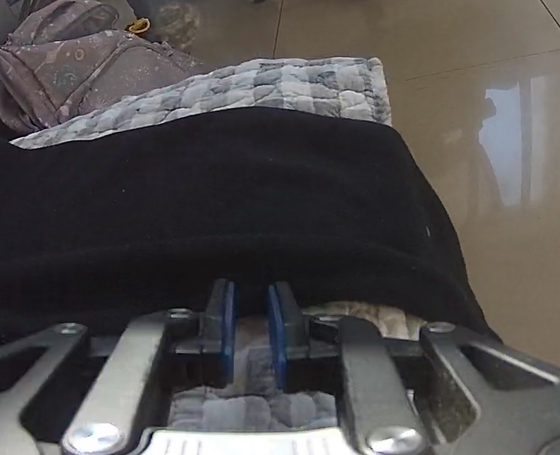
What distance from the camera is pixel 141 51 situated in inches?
31.83

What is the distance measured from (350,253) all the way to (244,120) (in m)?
0.094

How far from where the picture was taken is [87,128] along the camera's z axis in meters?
0.308

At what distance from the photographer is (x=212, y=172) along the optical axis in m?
0.225

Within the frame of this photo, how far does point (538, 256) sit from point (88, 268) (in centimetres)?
54.5

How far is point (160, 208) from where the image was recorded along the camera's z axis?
0.730ft

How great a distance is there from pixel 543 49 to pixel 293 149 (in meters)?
0.790

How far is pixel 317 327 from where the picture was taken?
0.102 m

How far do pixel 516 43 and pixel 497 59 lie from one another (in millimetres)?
61

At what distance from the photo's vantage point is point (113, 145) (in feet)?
0.884

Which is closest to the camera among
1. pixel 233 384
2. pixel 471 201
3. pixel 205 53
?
pixel 233 384

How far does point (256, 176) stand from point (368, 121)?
0.205 ft

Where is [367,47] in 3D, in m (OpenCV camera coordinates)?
(0.181, -0.358, 0.973)

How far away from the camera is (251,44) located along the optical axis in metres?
1.137

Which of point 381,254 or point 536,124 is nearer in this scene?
point 381,254

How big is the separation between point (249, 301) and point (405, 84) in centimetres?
77.1

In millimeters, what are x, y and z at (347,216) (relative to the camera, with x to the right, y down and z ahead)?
(26, -4, 198)

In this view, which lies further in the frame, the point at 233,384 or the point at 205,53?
the point at 205,53

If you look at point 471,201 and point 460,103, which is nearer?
point 471,201

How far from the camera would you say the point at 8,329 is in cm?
19.8

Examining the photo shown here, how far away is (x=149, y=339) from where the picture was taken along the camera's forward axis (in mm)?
87

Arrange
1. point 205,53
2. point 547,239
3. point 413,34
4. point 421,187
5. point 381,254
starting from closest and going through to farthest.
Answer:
point 381,254, point 421,187, point 547,239, point 413,34, point 205,53

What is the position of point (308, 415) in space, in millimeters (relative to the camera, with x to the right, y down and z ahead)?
(9, 57, 148)
